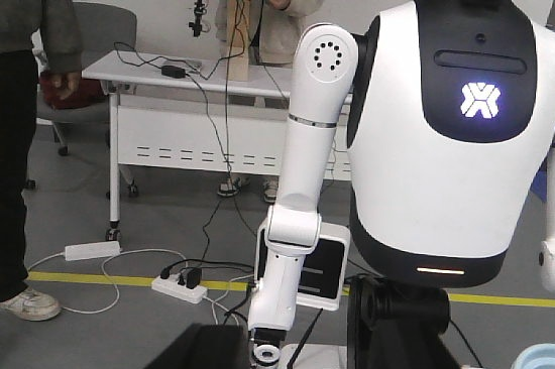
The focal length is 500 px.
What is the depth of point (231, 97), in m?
2.417
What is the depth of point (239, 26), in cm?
219.6
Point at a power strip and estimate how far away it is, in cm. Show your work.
Location: (167, 286)
Edges: (155, 279), (205, 295)
Size in the image = sqrt((205 - 155)^2 + (295 - 279)^2) = 52 px
Physical size ≈ 22.2 cm
Depth = focal length * physical size / size in the image = 500 * 22.2 / 52 = 213.5 cm
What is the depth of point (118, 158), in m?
2.260
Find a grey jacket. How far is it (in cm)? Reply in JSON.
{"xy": [23, 17], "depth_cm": 137.4}
